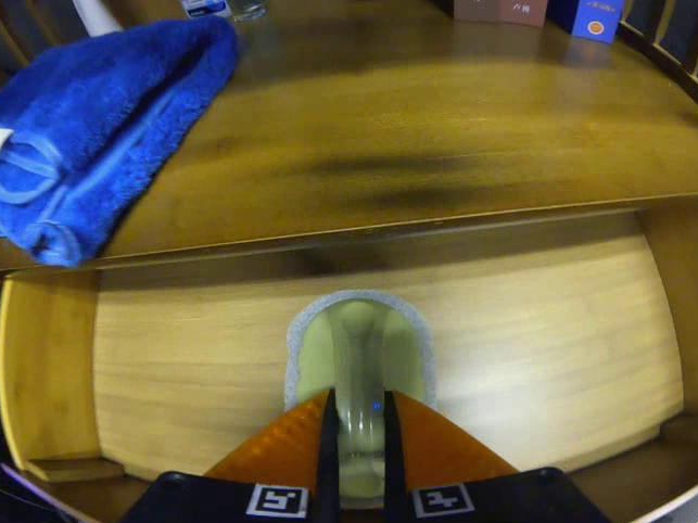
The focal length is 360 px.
How far is point x=522, y=310 from where the picture was taken? Tell me briefly.

210 mm, roughly.

How much farther than point x=318, y=178 is point x=600, y=271 from the camera? Tell me briefly.

Around 66 mm deeper.

Is the folded blue towel at x=96, y=126 less than 200 mm from the camera? Reply YES or NO.

YES

distance camera the countertop at x=421, y=138
Tell me briefly.

145 mm, roughly.

Depth of point x=178, y=204 from the viewer? Answer in a sentence.

The depth is 150 mm.

point x=629, y=128 vs point x=449, y=286, which is further away
Answer in a sentence.

It would be point x=449, y=286.

Work out how far point x=547, y=56 is from the camera's viewpoint. Tell me briefly.

162 mm, roughly.

